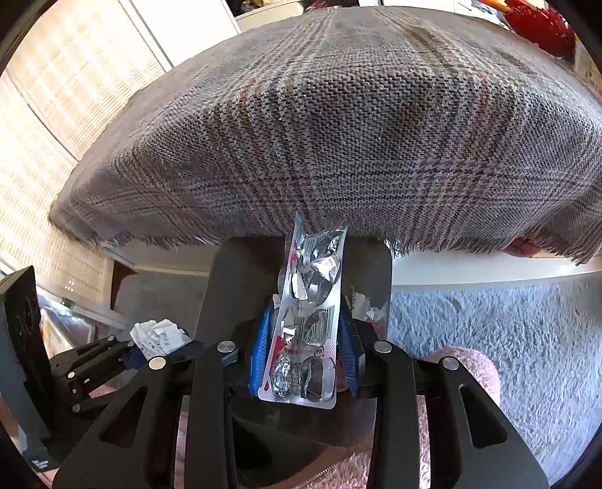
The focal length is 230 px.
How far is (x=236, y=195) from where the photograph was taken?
0.169m

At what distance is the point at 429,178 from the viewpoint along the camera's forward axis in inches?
4.84

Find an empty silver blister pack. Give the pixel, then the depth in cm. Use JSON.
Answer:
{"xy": [310, 315], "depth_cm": 10.2}

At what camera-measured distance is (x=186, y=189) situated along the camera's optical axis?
16.6 cm

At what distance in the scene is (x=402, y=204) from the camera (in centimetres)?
15.1

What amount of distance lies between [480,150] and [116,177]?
0.278 m

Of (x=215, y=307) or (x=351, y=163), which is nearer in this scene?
(x=351, y=163)

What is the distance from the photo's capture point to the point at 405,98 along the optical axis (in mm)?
82

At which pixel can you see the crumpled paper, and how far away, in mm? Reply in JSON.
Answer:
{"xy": [158, 334], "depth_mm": 131}

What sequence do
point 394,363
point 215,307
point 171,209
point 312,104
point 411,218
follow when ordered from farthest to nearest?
1. point 215,307
2. point 171,209
3. point 411,218
4. point 312,104
5. point 394,363

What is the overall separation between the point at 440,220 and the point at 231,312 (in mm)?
210

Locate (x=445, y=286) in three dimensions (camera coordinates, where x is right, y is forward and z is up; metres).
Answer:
(0.257, 0.351, -0.068)

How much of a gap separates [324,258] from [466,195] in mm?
110

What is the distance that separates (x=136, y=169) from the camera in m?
0.146

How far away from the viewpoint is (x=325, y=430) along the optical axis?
147 millimetres

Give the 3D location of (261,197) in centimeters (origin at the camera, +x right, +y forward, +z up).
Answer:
(-2.9, 16.9, 3.7)

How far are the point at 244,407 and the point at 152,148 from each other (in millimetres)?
228

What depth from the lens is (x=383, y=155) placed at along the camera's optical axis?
0.115 m

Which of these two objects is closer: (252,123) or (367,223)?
(252,123)
